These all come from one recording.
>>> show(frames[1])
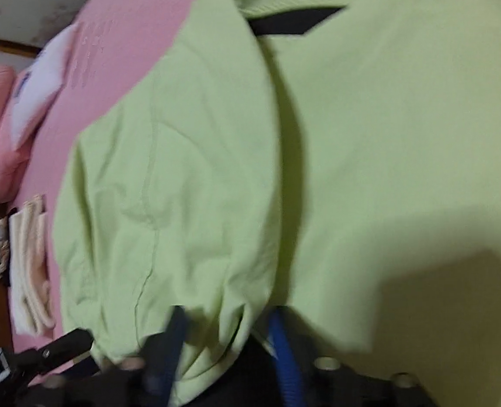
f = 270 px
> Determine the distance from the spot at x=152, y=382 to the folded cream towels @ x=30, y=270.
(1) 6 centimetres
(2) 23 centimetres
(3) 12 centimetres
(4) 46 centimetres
4
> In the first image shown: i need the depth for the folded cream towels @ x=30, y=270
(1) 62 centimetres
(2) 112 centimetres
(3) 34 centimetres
3
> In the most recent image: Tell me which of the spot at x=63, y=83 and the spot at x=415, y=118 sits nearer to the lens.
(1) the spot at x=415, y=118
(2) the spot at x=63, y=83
1
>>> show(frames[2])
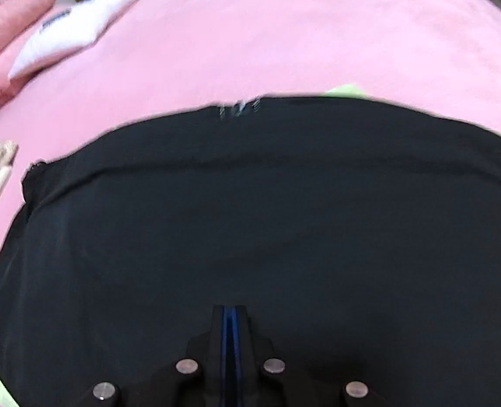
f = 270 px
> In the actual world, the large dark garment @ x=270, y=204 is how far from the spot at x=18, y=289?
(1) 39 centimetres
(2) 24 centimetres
2
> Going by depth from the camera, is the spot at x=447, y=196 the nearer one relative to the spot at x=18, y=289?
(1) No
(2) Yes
2
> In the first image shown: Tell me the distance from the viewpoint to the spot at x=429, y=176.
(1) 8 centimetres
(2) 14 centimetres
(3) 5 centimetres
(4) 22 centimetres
1
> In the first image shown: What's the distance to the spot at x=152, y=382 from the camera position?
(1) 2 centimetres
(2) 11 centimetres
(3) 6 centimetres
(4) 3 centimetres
3
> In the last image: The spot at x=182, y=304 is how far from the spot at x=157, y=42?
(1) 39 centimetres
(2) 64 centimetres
1
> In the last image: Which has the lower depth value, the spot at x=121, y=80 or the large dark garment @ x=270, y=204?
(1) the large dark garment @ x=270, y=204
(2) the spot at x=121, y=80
1
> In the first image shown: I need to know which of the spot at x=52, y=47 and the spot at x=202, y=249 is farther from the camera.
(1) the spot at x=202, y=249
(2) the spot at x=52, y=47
2
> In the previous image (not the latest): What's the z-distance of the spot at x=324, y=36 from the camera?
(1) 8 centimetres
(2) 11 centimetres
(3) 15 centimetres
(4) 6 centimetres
2
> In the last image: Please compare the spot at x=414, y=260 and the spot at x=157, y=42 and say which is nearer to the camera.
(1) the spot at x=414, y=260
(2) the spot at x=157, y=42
1
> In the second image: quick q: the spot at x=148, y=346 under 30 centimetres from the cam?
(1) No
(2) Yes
2
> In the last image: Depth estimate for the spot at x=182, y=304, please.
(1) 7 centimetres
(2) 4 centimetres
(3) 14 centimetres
3
